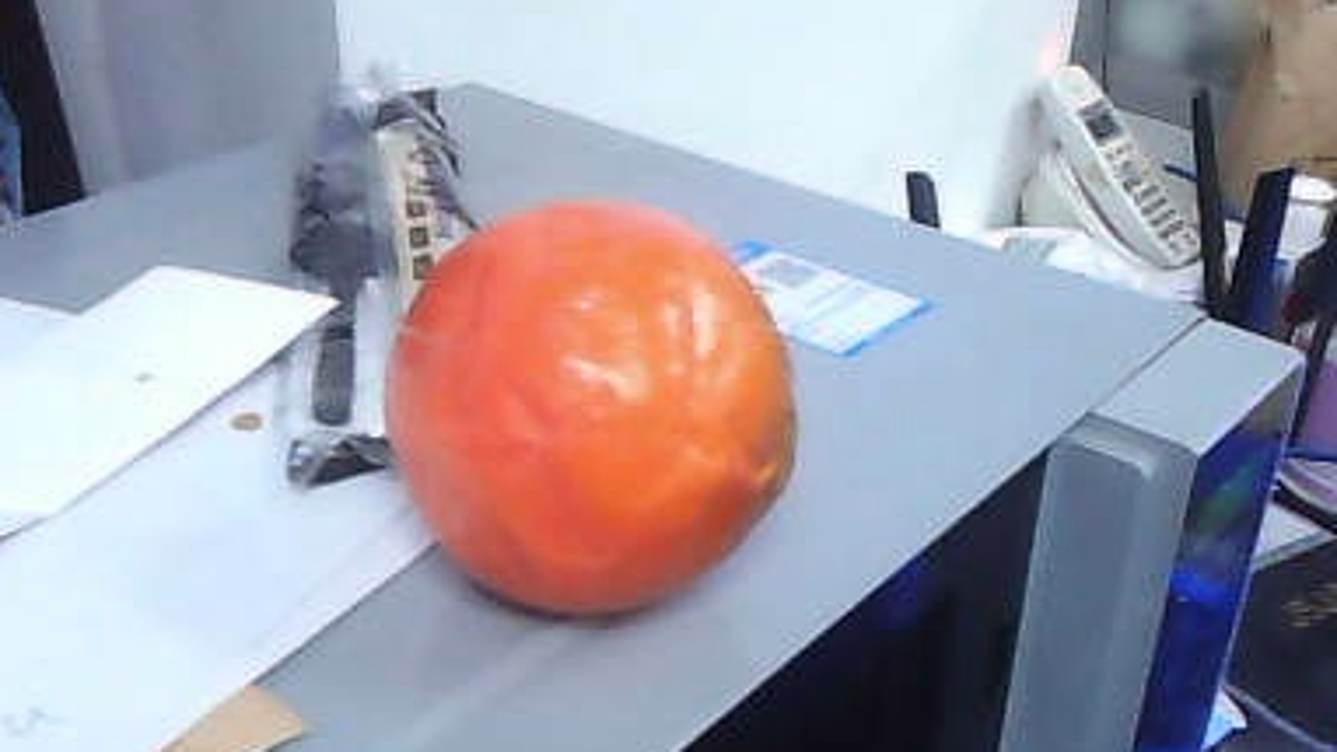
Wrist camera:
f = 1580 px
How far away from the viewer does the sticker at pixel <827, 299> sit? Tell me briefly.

I'd say 0.439 meters.

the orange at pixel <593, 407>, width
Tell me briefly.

It measures about 0.073 meters.

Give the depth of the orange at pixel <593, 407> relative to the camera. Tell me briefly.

Roughly 0.268 meters.

